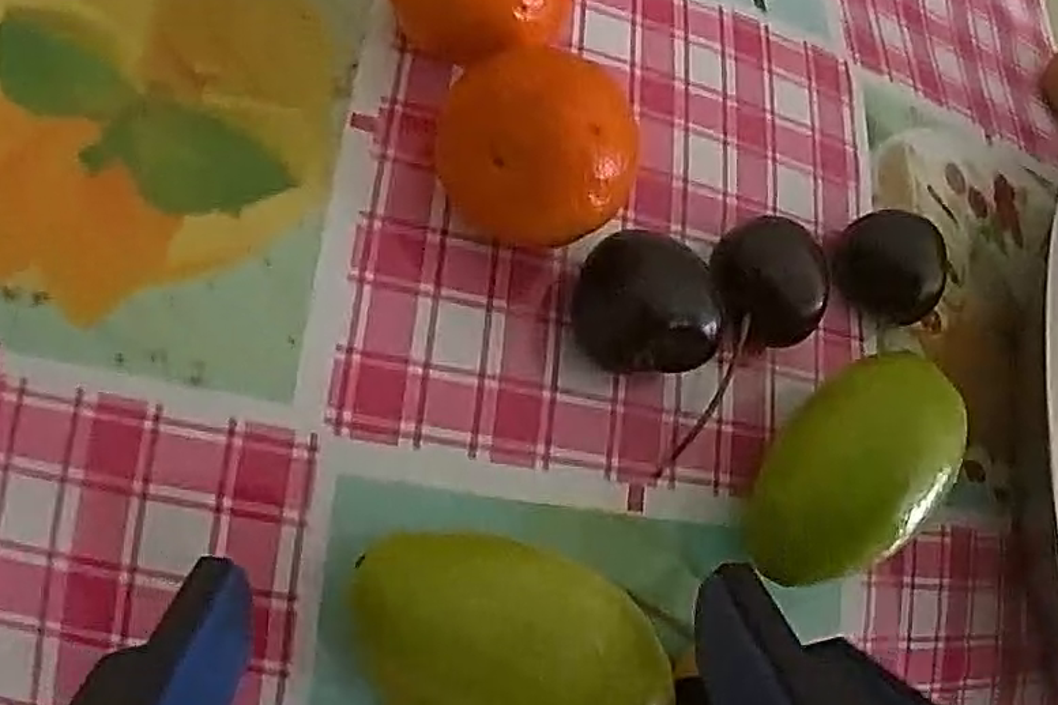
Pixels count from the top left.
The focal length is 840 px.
### the small orange at pixel (x=538, y=138) how wide
The span of the small orange at pixel (x=538, y=138) from edge to edge is 0.036 meters.

### Now determine: the small orange at pixel (x=538, y=138) or the green fruit at pixel (x=523, y=673), which is farther from the camera?
Between the small orange at pixel (x=538, y=138) and the green fruit at pixel (x=523, y=673), the more distant from the lens is the small orange.

